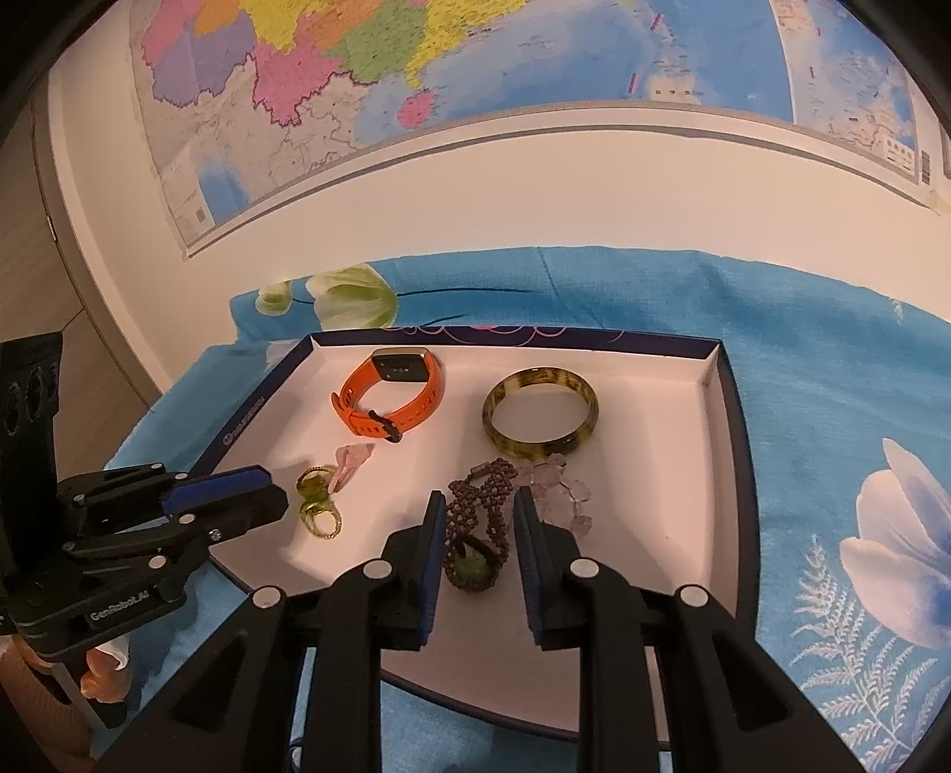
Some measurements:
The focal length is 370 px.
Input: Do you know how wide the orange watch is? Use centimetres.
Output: Approximately 6.7 cm
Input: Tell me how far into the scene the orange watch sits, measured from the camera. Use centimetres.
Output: Approximately 22.7 cm
